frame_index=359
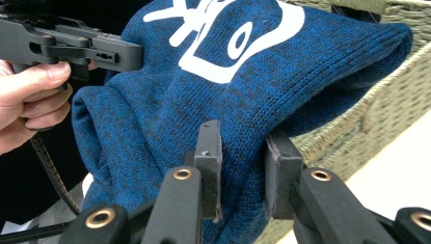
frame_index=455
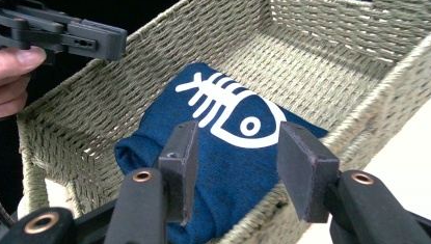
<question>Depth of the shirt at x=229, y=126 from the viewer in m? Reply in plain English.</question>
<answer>It's roughly 0.234 meters from the lens.</answer>
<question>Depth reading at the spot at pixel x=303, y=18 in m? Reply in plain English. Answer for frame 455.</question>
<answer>The depth is 0.340 meters.</answer>
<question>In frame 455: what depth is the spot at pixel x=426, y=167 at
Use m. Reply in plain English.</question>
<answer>Close to 0.206 meters.</answer>
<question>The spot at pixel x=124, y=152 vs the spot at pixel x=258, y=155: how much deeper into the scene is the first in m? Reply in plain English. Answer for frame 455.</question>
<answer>Roughly 0.054 meters farther from the camera.</answer>
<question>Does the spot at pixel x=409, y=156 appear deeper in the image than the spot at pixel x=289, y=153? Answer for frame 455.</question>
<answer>Yes</answer>
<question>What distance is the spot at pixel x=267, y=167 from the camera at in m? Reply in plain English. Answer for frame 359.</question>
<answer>Close to 0.083 meters.</answer>
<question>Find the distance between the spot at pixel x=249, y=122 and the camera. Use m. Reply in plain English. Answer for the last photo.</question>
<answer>The depth is 0.230 meters.</answer>
